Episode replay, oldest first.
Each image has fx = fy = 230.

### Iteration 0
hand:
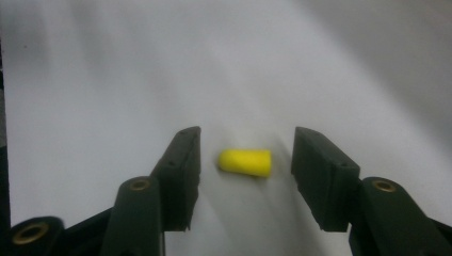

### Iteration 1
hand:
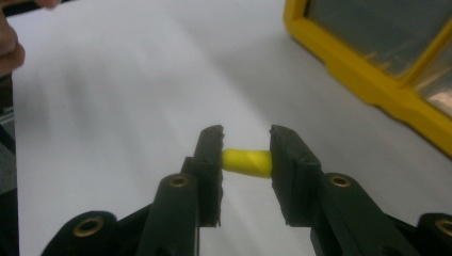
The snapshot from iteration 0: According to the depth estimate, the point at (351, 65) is 13.4 cm from the camera.
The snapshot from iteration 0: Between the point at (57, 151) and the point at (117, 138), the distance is 3.3 cm.
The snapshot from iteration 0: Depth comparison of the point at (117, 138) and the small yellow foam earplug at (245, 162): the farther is the point at (117, 138).
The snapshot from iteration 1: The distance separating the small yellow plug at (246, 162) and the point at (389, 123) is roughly 17.1 cm.
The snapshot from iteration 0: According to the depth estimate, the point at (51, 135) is 12.8 cm from the camera.
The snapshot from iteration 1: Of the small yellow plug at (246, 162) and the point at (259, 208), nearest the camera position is the small yellow plug at (246, 162).
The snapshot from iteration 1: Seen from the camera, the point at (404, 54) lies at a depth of 17.3 cm.
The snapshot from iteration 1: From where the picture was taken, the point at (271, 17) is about 28.6 cm away.
